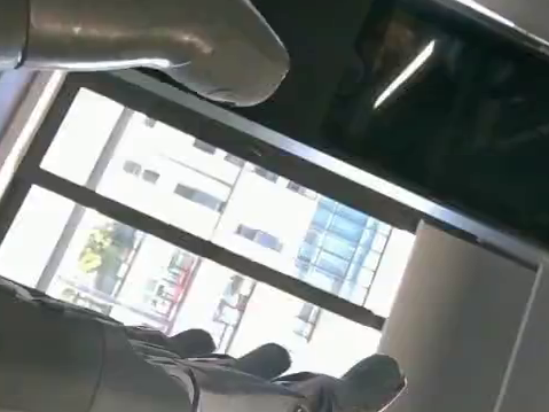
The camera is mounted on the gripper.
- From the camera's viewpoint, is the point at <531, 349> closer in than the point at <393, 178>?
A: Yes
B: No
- B
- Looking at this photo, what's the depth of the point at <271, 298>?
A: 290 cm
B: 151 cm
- A
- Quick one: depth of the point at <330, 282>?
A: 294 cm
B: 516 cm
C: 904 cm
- A
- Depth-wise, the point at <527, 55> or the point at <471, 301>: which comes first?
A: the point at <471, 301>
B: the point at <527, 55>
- B
